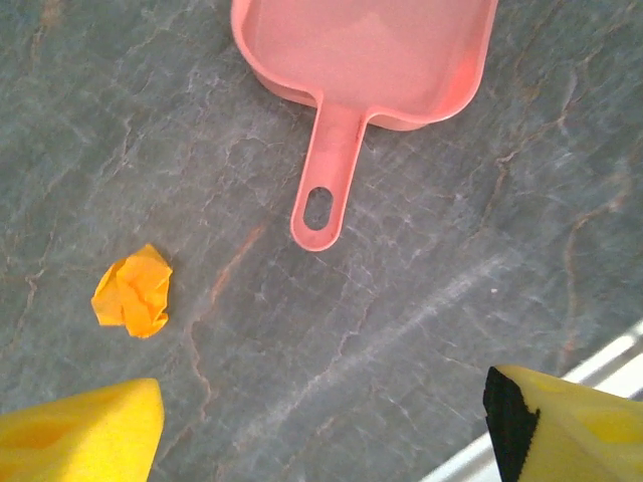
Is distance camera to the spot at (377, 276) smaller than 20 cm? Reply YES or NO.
NO
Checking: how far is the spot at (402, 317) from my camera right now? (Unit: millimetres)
I'd say 247 mm.
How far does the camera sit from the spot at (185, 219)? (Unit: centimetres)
The camera is 23.2 cm from the spot at (185, 219).
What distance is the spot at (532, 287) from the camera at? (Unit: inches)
10.0 in.
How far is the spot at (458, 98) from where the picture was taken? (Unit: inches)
Roughly 8.5 in from the viewpoint.
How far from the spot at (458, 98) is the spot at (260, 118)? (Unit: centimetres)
Roughly 11.3 cm.
